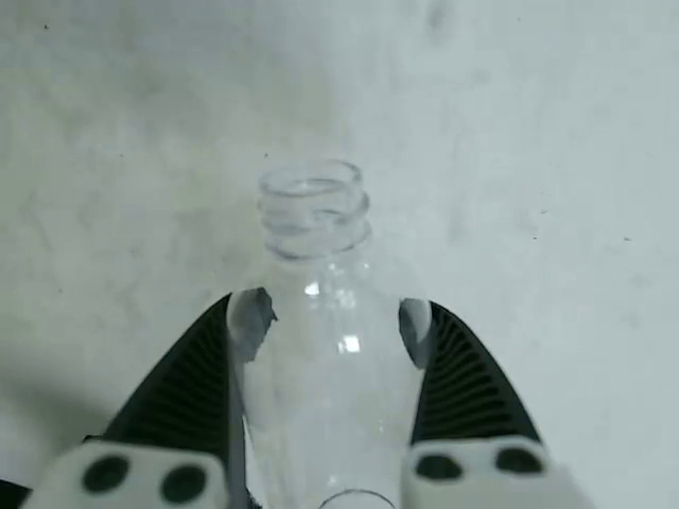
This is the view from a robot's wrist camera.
(1) What is the depth value of the spot at (605, 148)?
Solution: 16.0 centimeters
(2) Checking: how far is the spot at (541, 337) from my camera right now?
Solution: 19.9 centimeters
(3) What depth would a depth sensor at the camera report for the spot at (650, 369)?
Solution: 20.2 centimeters
(4) How far apart are the spot at (541, 337) and the spot at (69, 227) in real space, point to point?
Solution: 19.8 centimeters
